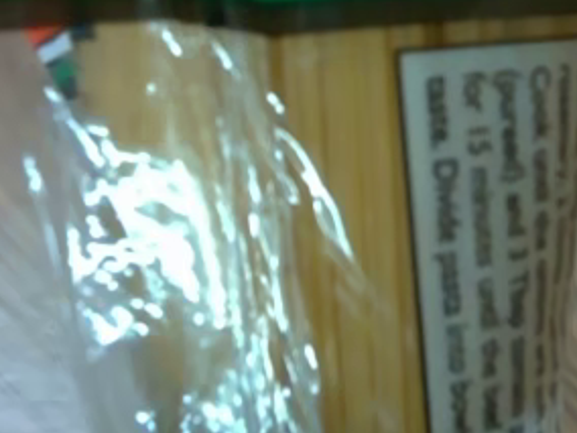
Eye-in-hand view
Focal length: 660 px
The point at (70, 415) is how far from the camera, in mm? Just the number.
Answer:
191
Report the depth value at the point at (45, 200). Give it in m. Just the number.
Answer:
0.181
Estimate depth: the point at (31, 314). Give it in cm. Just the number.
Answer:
18.8
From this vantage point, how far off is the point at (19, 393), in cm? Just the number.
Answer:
19.2
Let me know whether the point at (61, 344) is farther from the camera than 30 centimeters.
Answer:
no
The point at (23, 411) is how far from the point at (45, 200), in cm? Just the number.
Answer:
5.9
